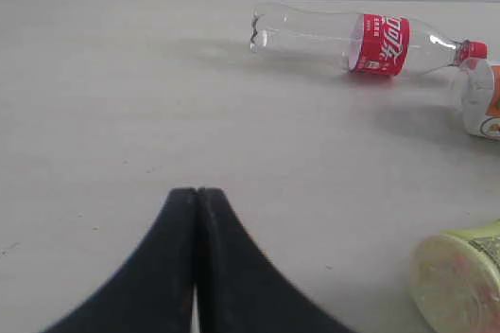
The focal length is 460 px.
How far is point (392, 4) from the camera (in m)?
0.677
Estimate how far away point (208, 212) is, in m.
0.101
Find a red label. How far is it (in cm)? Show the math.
Pixel: (383, 53)
Edges: (378, 73), (388, 17)
Size in the image = sqrt((388 - 378)**2 + (73 - 17)**2) = 57 px
Physical size ~ 5.8 cm
Distance from the camera = focal length * physical size / size in the image = 460 * 5.8 / 57 = 46.8 cm
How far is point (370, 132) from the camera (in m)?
0.432
